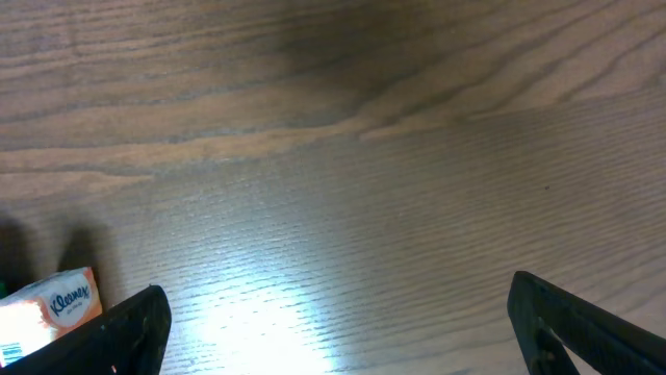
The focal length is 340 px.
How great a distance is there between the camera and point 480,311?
24.6cm

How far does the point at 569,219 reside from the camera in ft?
0.81

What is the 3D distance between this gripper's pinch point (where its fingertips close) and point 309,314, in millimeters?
152

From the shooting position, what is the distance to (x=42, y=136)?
0.694 ft

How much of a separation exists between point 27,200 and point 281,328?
18.5cm

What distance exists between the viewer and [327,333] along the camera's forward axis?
238 mm

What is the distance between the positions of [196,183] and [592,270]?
293 mm

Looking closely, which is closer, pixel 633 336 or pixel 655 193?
pixel 633 336

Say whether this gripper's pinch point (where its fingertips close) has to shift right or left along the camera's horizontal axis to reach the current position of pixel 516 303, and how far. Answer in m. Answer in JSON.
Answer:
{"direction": "right", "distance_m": 0.052}

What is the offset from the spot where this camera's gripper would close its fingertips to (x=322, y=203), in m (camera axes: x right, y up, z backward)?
(-0.005, 0.023, -0.135)

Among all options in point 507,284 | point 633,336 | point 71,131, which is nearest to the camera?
point 633,336

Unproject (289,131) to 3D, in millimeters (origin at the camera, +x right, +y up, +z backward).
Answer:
(-27, 36, -224)

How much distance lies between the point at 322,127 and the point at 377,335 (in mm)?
152

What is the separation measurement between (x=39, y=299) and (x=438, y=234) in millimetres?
238

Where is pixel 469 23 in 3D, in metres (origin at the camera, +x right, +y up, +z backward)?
(0.095, 0.110, -0.227)

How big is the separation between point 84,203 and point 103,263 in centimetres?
4.1

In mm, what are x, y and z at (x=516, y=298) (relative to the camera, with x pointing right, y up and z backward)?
(51, -31, -92)

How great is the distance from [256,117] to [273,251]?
0.09m

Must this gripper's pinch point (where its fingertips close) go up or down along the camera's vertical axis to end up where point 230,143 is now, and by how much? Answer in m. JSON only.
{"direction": "up", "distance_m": 0.063}

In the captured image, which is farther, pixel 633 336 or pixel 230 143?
pixel 230 143

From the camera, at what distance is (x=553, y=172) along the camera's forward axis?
241 millimetres

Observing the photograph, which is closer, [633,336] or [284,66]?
[633,336]

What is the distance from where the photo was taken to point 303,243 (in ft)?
0.76

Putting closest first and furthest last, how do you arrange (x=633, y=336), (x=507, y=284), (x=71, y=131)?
(x=633, y=336)
(x=71, y=131)
(x=507, y=284)

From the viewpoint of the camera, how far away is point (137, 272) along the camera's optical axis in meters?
0.22

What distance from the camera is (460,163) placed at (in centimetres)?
23.5

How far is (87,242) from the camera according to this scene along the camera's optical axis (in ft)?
0.72
